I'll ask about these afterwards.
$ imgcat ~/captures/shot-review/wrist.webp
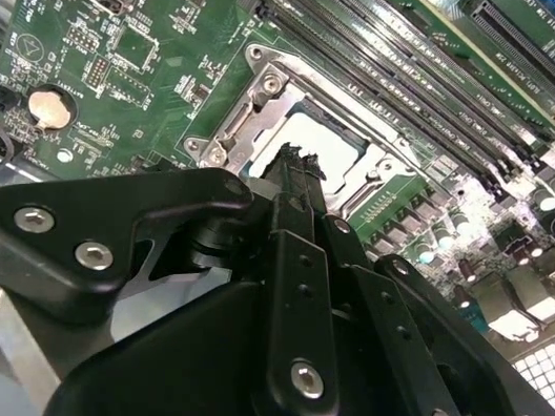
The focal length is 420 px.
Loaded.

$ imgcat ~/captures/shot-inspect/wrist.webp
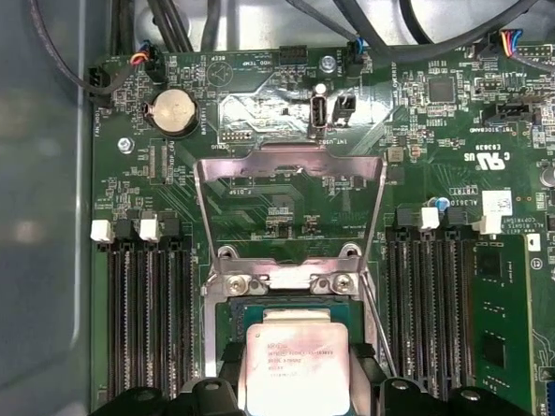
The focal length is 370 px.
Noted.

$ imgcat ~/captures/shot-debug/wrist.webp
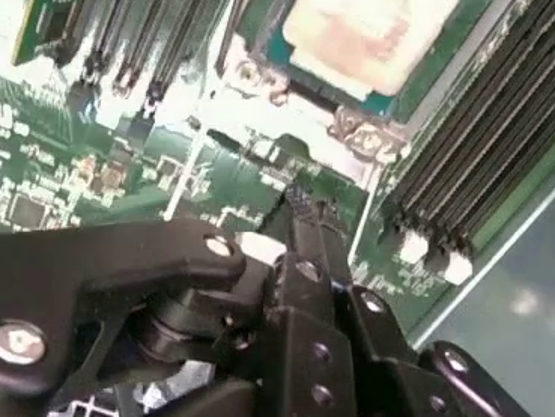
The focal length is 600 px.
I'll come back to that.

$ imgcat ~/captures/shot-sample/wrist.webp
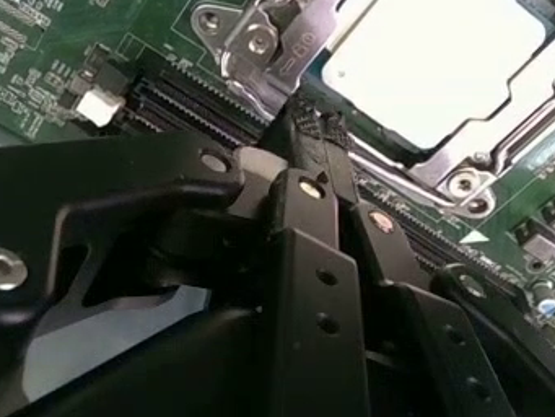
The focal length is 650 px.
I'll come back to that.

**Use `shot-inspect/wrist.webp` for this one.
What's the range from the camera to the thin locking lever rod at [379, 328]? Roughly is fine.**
around 16 centimeters

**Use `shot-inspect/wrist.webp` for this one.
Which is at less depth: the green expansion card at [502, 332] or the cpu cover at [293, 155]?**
the green expansion card

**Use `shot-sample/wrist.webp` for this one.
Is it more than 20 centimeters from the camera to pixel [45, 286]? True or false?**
false

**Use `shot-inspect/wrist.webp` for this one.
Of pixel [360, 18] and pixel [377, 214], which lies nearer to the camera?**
pixel [360, 18]

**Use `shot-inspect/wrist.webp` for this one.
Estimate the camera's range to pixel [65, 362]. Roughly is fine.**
around 15 centimeters

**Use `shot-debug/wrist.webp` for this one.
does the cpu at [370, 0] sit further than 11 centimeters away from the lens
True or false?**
true

